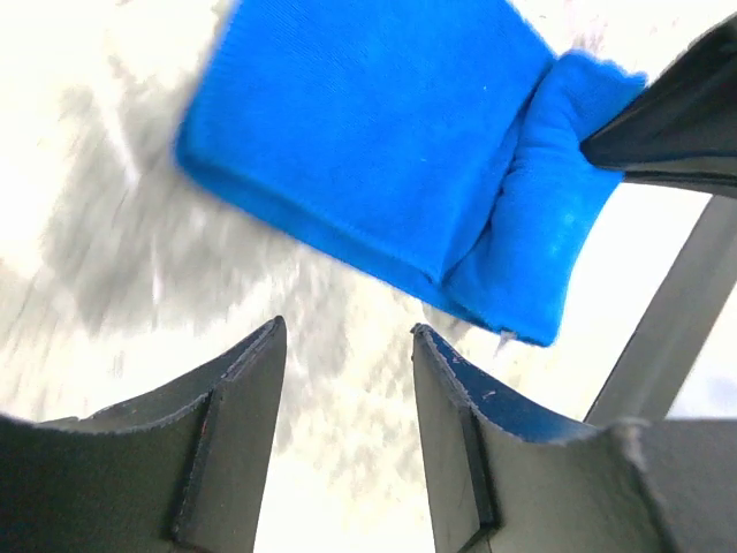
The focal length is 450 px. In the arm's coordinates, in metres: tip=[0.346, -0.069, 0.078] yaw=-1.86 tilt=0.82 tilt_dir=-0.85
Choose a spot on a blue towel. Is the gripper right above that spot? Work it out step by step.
Blue towel: at (400, 133)
Where the gripper would land: (282, 290)
Error right in the picture ≈ 0.059 m
Error up in the picture ≈ 0.072 m
Picture right, in the arm's axes = (cos(yaw), sin(yaw)) = (cos(-1.86), sin(-1.86)) = (-0.285, -0.958)
Picture up, in the arm's axes = (-sin(yaw), cos(yaw)) = (0.958, -0.285)
Move = error right × picture right + error up × picture up = 0.059 × (-0.285, -0.958) + 0.072 × (0.958, -0.285) = (0.052, -0.077) m
New position = tip + move = (0.346, -0.069) + (0.052, -0.077) = (0.398, -0.146) m
Length of the move = √(0.052² + (-0.077)²) = 0.093 m
Lined up (within 0.02 m)? 0.093 ≥ 0.02, so no
